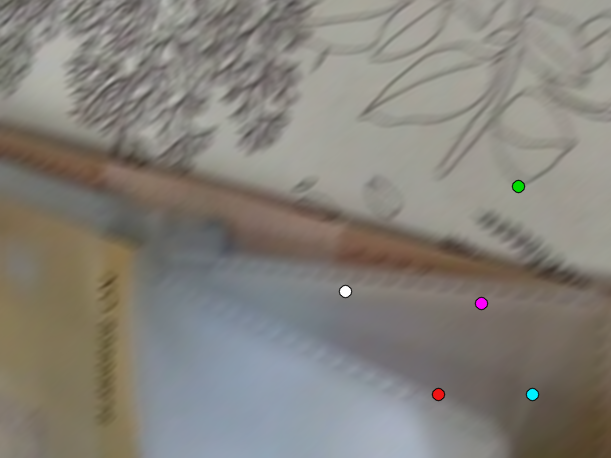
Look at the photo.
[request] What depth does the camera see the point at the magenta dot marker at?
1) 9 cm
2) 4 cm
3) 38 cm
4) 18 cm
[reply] 1
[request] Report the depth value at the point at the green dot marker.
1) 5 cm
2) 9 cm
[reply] 2
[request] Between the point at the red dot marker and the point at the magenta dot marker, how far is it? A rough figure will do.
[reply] 1 cm
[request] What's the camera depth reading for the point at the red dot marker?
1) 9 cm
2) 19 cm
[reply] 1
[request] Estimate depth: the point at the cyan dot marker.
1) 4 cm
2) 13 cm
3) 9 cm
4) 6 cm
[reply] 3
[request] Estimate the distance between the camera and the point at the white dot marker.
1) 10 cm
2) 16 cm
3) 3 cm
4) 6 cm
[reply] 1
